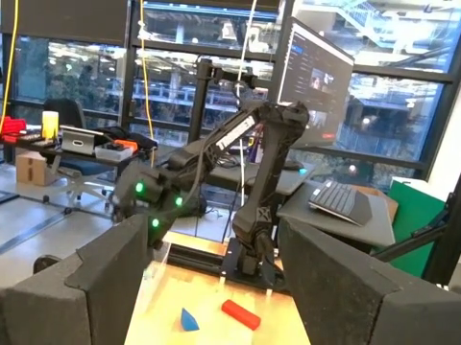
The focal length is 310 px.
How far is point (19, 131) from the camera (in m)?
2.408
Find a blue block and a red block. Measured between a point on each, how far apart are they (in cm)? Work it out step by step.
Blue block: pixel (187, 320), depth ≈ 58.2 cm
Red block: pixel (234, 310), depth ≈ 62.5 cm
Gap in the image plane ≈ 9.6 cm
Depth gap = 62.5 - 58.2 = 4.3 cm
Distance = √(gap in the image plane² + depth gap²) = √(9.6² + 4.3²) = 10.5 cm
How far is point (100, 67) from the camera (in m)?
3.682
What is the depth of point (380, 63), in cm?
313.5
